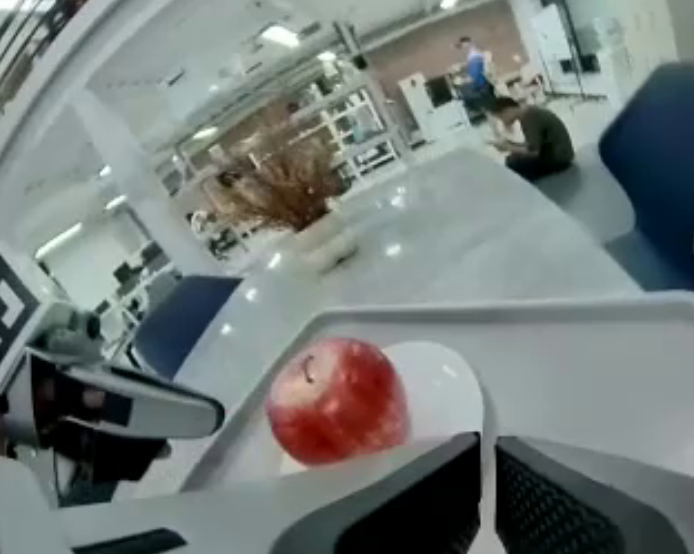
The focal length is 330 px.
Out of point column 539, row 317 and point column 672, row 210, closest to the camera is point column 539, row 317.
Out of point column 588, row 121 and point column 321, row 96, closest to the camera is point column 321, row 96.
Out of point column 232, row 34 and point column 557, row 319, closest to the camera is point column 557, row 319.
Looking through the camera, point column 301, row 285 is about 63.1 centimetres away.
Going straight from point column 232, row 34 to point column 672, row 210 covers 457.0 centimetres.
Taking depth into account, point column 557, row 319 and point column 588, row 121 are 455.1 centimetres apart.
